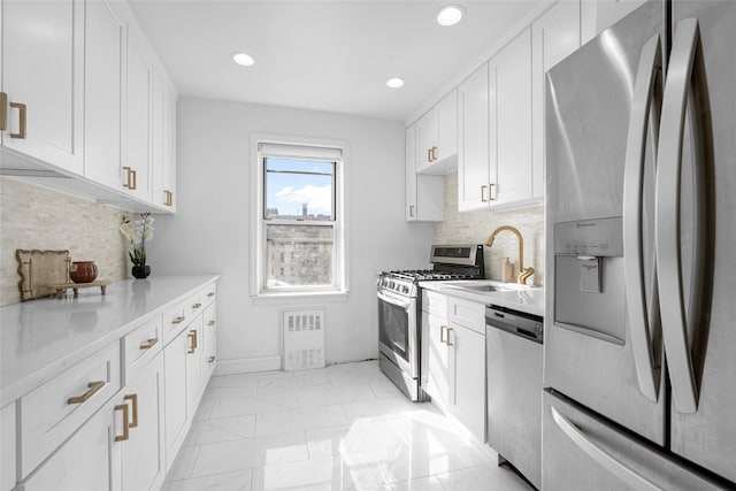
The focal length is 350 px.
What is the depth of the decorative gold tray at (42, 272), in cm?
177.0
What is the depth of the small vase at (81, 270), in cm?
187.9
